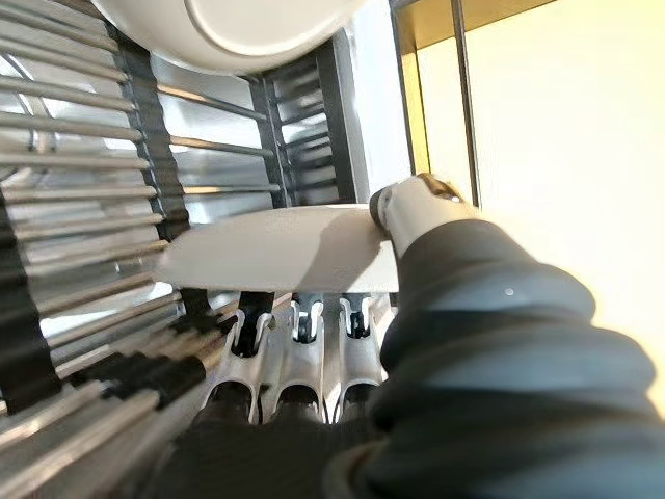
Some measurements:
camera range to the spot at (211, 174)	22 centimeters
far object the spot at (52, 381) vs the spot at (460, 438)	the spot at (52, 381)
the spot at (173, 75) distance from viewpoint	20 centimeters
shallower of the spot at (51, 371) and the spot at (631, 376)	the spot at (631, 376)
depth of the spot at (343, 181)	26 centimeters
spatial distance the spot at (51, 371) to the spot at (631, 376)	18 centimeters
